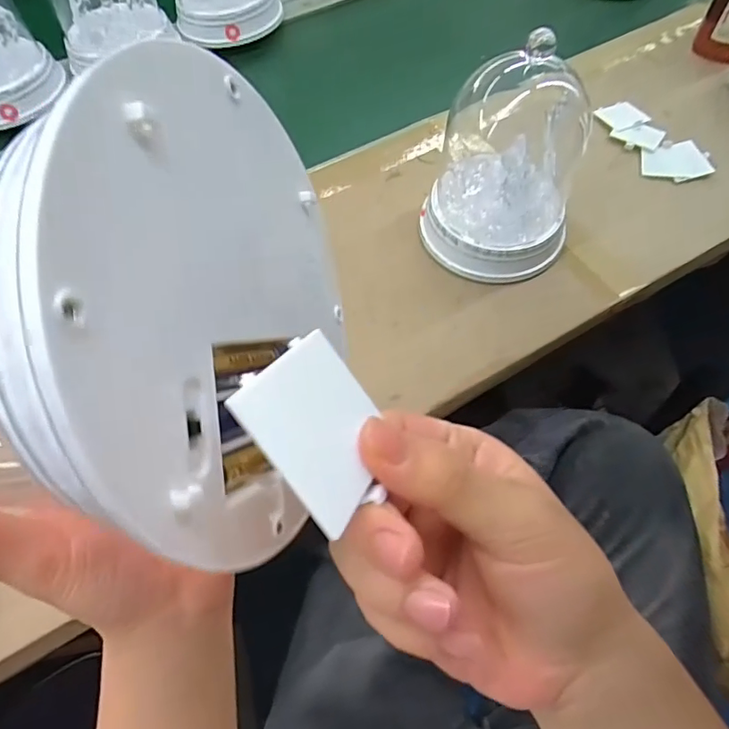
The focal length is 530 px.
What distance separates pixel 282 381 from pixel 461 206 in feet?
1.471

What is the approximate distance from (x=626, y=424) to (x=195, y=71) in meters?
0.446

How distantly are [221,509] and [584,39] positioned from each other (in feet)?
3.441

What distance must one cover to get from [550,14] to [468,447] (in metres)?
0.982

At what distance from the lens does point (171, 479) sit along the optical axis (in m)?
0.131

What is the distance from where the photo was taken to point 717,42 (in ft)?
2.383

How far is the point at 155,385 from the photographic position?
5.02 inches

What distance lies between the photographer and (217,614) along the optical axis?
24.8cm

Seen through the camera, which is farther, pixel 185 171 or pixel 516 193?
pixel 516 193

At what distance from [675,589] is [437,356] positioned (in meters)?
0.275

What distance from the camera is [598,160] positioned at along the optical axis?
647mm

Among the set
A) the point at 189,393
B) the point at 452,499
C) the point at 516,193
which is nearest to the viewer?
the point at 189,393

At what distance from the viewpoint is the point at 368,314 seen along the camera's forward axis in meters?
0.538

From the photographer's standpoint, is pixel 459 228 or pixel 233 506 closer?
pixel 233 506

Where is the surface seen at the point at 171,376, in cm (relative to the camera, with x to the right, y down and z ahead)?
(-4.8, 0.3, 13.3)

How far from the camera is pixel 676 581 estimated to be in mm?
429

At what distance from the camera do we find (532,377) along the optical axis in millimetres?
1140

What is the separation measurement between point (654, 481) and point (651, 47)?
655 millimetres

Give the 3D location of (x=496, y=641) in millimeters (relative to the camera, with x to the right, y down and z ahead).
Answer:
(47, 99, 189)

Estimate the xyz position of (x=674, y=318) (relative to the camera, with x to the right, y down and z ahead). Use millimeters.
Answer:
(709, -105, 1212)

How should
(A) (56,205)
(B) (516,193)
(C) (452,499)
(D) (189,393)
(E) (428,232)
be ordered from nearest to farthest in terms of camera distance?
1. (A) (56,205)
2. (D) (189,393)
3. (C) (452,499)
4. (B) (516,193)
5. (E) (428,232)

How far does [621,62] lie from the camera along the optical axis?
743 mm

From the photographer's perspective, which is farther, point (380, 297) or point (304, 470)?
point (380, 297)
